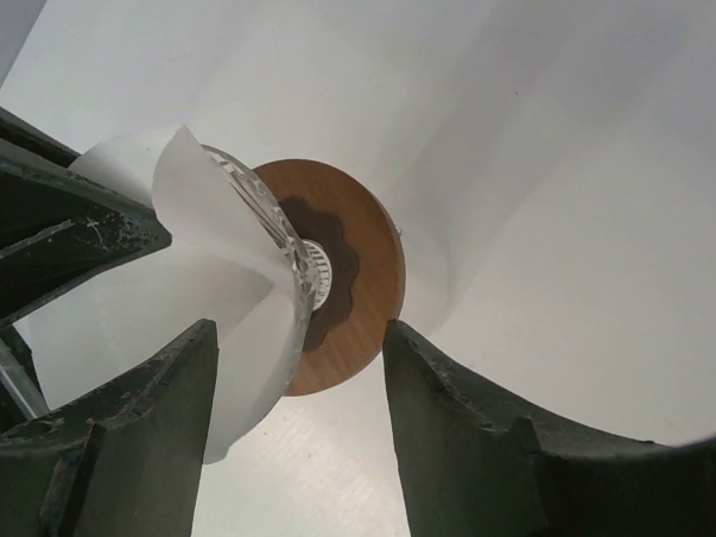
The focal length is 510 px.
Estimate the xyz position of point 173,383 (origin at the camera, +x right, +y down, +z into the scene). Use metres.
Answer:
(-0.036, 0.022, 0.095)

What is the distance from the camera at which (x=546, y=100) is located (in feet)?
1.069

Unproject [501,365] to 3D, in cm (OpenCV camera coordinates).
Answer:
(8.6, 5.9, 32.2)

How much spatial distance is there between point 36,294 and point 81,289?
2.2 cm

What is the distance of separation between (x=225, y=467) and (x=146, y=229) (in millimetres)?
267

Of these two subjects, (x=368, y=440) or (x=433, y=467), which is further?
(x=368, y=440)

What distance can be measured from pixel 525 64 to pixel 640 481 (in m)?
0.331

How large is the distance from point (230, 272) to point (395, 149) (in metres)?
0.197

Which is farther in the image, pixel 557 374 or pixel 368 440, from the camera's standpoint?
pixel 368 440

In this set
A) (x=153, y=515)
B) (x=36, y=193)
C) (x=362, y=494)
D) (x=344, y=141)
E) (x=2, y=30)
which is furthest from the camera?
(x=2, y=30)

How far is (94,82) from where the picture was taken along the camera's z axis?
1.490 ft

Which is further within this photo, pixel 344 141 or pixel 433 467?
pixel 344 141

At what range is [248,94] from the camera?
397mm

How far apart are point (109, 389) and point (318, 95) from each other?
32.5 centimetres

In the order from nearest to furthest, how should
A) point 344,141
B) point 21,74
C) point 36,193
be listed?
1. point 36,193
2. point 344,141
3. point 21,74

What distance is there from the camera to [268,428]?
1.210 feet

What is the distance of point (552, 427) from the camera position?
78 mm

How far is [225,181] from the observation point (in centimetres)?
15.0

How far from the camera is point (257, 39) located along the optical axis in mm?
398

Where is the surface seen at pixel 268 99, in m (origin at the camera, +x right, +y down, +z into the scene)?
(-0.070, -0.130, 0.391)

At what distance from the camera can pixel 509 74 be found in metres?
0.334

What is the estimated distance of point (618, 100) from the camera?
0.313m

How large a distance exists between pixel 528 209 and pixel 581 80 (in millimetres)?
82
